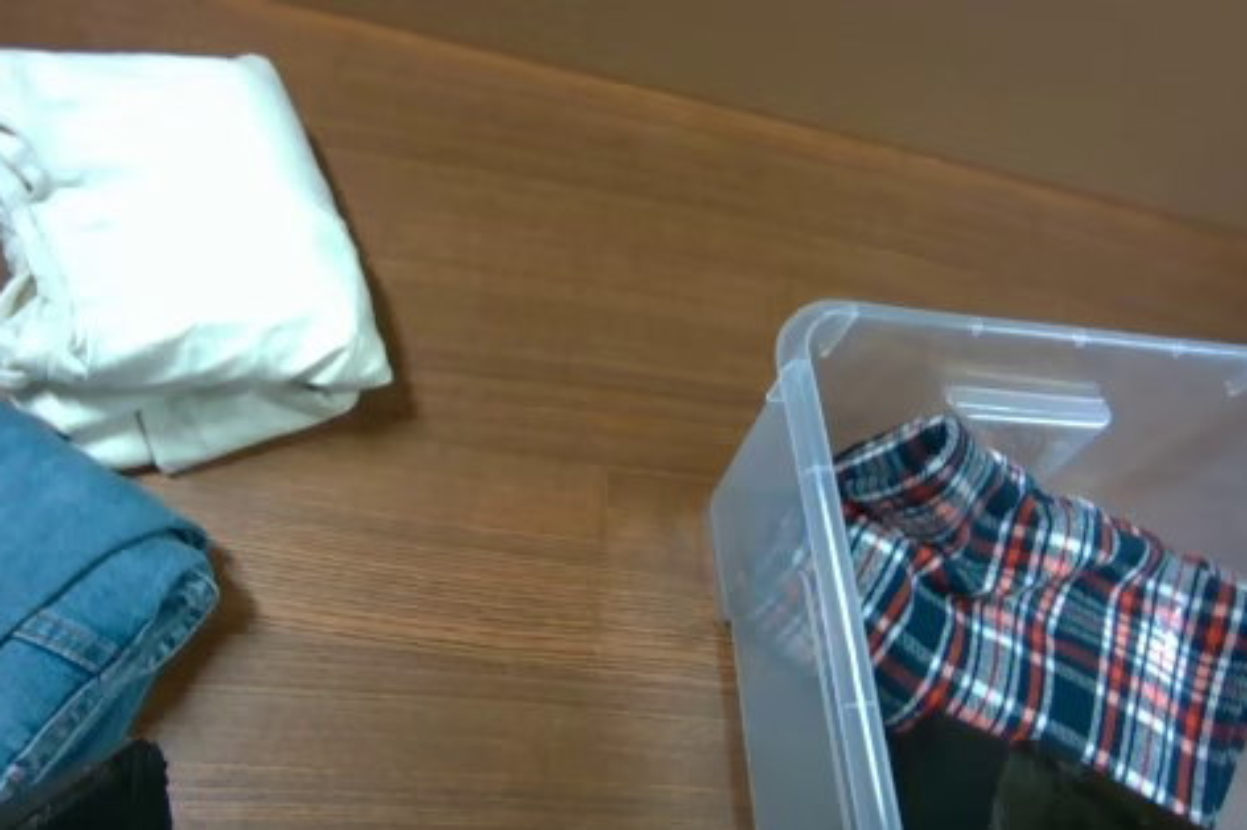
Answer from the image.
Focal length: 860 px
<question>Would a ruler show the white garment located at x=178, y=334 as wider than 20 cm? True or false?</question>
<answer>false</answer>
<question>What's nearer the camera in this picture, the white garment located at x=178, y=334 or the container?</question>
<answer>white garment</answer>
